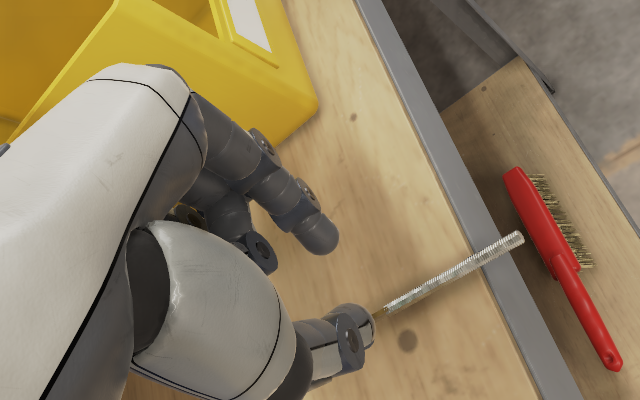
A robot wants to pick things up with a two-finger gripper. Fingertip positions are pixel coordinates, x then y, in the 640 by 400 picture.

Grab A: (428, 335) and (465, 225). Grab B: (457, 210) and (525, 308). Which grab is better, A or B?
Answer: B

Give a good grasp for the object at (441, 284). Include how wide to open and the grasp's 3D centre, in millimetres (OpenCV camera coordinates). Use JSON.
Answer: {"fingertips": [[424, 231], [471, 334]], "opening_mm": 48, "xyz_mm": [53, 33, 236]}

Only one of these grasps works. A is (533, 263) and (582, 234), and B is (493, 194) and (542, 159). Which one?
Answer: A

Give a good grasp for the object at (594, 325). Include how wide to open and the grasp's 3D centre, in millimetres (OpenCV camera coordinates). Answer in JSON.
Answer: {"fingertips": [[544, 273], [586, 252]], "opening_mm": 58, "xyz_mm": [310, 80, 717]}

